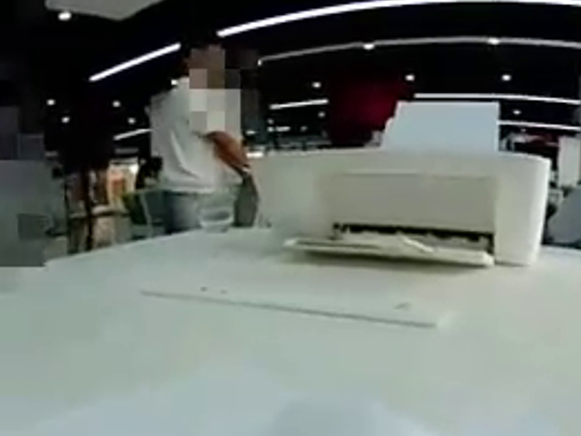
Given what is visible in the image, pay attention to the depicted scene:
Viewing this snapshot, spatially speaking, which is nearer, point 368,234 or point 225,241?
point 368,234

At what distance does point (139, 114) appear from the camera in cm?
556.0

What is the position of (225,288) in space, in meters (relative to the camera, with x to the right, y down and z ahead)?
(-0.066, 0.070, 0.476)

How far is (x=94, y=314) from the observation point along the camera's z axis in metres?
0.41

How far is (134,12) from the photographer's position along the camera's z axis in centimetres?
354.2

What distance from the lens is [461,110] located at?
0.89m

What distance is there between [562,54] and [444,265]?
5425 mm

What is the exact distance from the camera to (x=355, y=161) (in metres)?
0.67

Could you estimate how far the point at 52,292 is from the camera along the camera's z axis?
20.94 inches

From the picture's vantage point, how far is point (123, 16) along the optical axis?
3.59 metres

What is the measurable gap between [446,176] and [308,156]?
0.20 m

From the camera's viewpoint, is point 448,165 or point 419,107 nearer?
point 448,165

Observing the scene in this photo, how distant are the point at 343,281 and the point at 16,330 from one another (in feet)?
1.07

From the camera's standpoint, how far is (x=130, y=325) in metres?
0.36

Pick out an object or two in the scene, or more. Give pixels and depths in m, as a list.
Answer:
- white printer (406, 205): 0.663 m

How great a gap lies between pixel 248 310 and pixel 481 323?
18.8 cm

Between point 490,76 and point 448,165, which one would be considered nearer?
point 448,165

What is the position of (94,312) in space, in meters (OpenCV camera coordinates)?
(-0.186, 0.079, 0.412)
